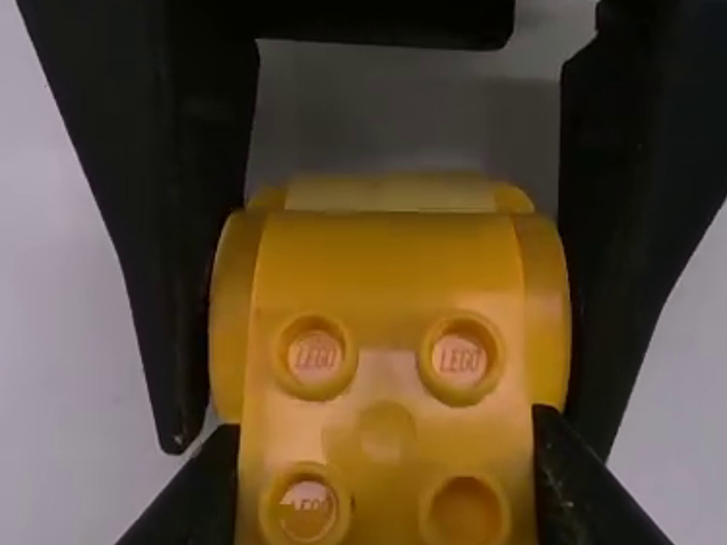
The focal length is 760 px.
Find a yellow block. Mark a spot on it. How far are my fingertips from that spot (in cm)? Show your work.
Where the fingertips would meet: at (377, 460), depth ≈ 9.5 cm
Yellow block: at (388, 342), depth ≈ 8.6 cm
Ahead = object depth − fingertip depth = 8.6 − 9.5 = -0.9 cm
Right of the fingertips ≈ 0.1 cm
Down from the fingertips ≈ -1.7 cm
Distance = √(ahead² + right² + down²) = √((-0.9)² + 0.1² + (-1.7)²) = 1.9 cm
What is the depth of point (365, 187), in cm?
11.0
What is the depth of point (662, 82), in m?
0.09
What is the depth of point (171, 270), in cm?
10.6
